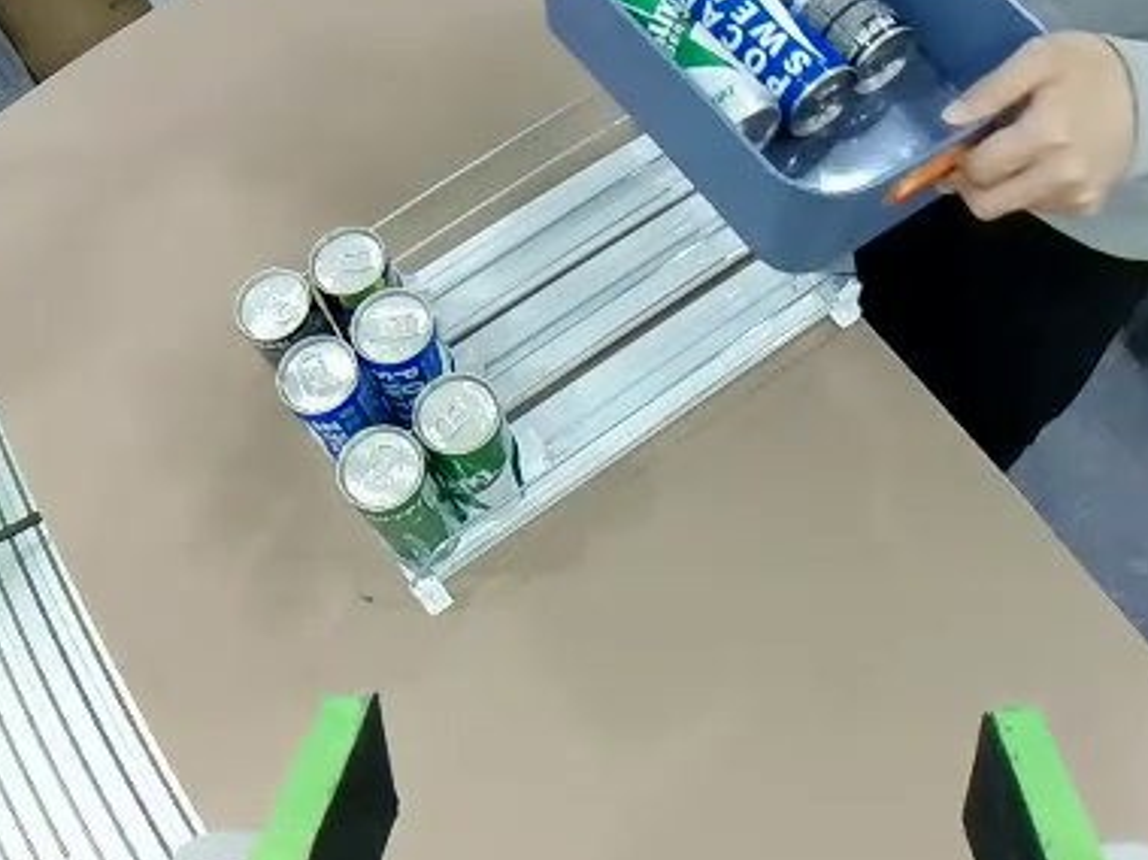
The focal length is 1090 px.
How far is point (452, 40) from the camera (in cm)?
90.9
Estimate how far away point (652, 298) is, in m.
0.81
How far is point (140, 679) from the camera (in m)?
0.70
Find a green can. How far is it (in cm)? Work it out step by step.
Pixel: (383, 473)
Edge pixels: (369, 518), (428, 466)
Size in the image = √((428 − 369)² + (518 − 466)²) = 79 px
Real size ≈ 4.6 cm
Depth = focal length × real size ÷ size in the image = 1090 × 4.6 ÷ 79 = 63.5 cm
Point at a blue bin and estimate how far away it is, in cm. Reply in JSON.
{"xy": [807, 201], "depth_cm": 51.3}
